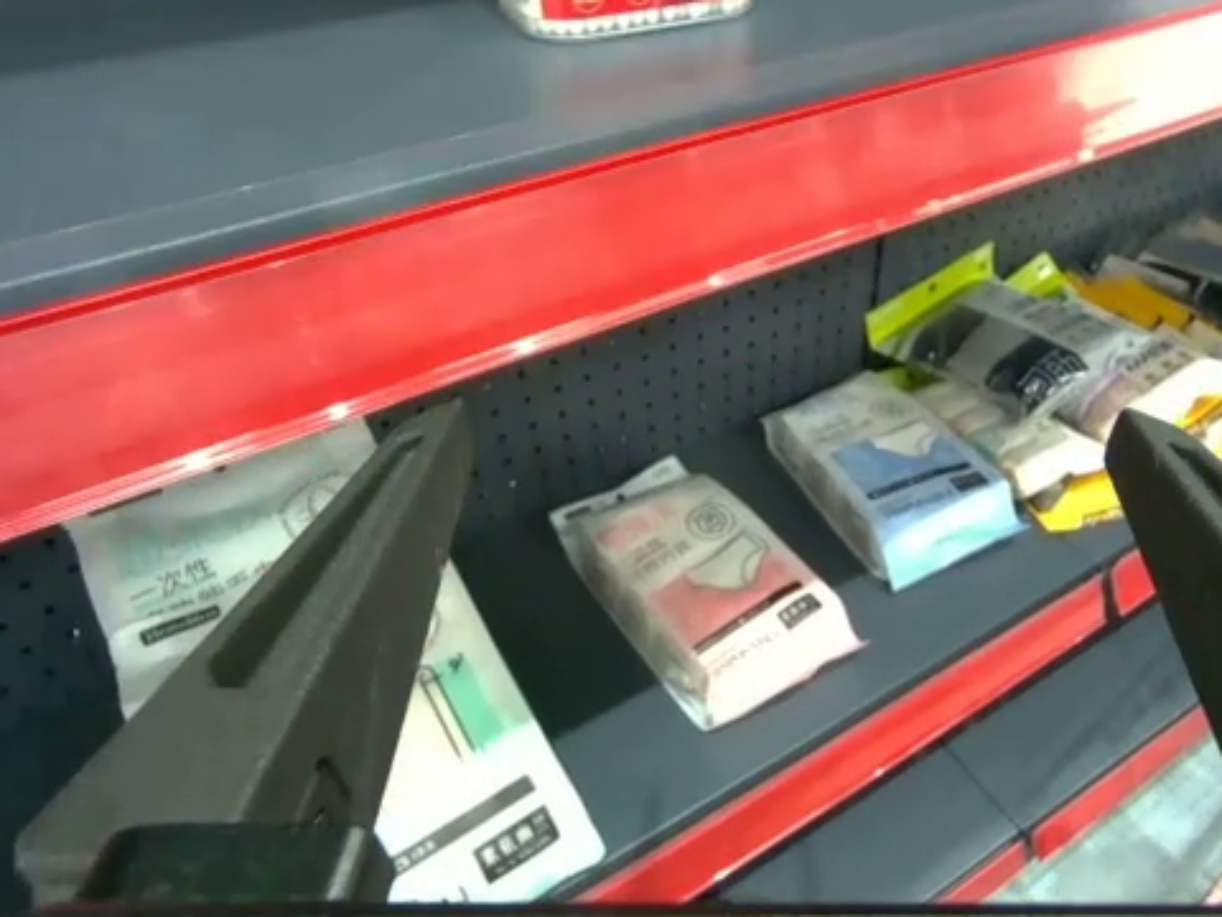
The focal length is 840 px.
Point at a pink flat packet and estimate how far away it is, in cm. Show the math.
Location: (711, 599)
Endpoints: (629, 639), (773, 533)
Apparent span = √((773 - 629)² + (639 - 533)²) = 179 px
Real span ≈ 12.7 cm
Distance = focal length × real span / apparent span = 840 × 12.7 / 179 = 59.6 cm
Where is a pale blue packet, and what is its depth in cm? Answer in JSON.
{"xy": [899, 485], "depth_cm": 64.7}
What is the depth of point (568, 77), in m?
0.246
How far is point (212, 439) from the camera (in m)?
0.198
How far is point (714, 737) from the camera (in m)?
0.550
